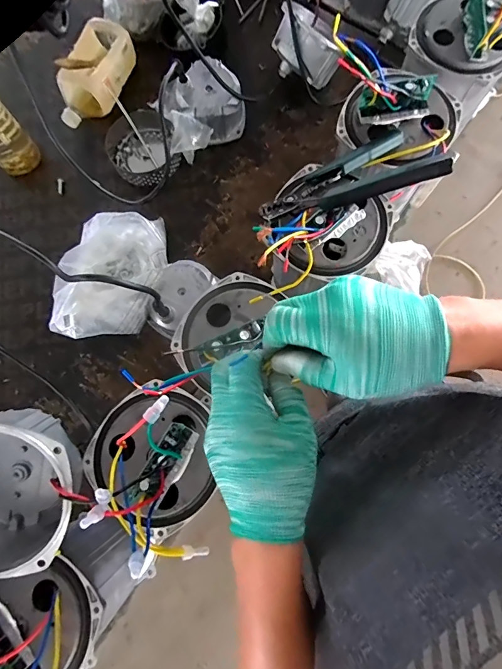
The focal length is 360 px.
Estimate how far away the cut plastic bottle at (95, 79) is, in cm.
70.8
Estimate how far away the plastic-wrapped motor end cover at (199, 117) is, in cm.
68.4
